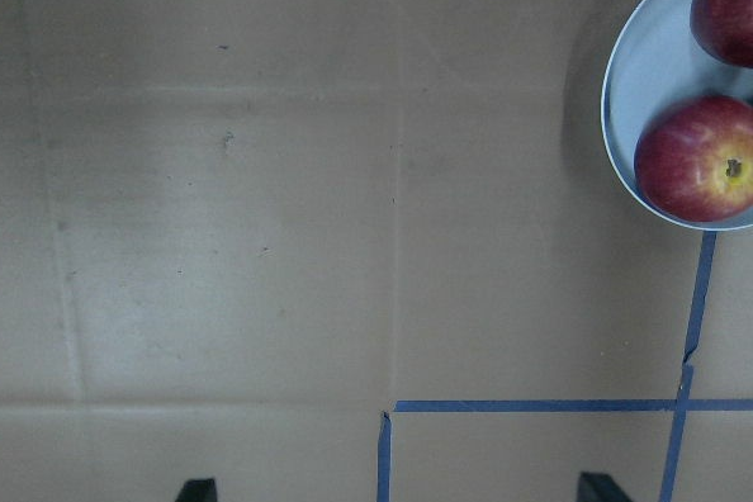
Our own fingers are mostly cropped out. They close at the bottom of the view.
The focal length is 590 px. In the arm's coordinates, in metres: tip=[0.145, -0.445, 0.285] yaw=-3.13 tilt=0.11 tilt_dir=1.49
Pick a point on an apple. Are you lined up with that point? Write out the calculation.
Apple: pixel (695, 147)
Spot straight below the gripper: (371, 278)
Gap right in the image ≈ 0.193 m
Gap up in the image ≈ 0.093 m
Image right, in the arm's axes = (cos(yaw), sin(yaw)) = (cos(-3.13), sin(-3.13)) = (-1.000, -0.012)
Image up, in the arm's axes = (-sin(yaw), cos(yaw)) = (0.012, -1.000)
Move = gap right × image right + gap up × image up = 0.193 × (-1.000, -0.012) + 0.093 × (0.012, -1.000) = (-0.192, -0.095) m
New position = tip + move = (0.145, -0.445) + (-0.192, -0.095) = (-0.047, -0.540) m
Length of the move = √((-0.192)² + (-0.095)²) = 0.214 m
Lined up (within 0.02 m)? 0.214 ≥ 0.02, so no
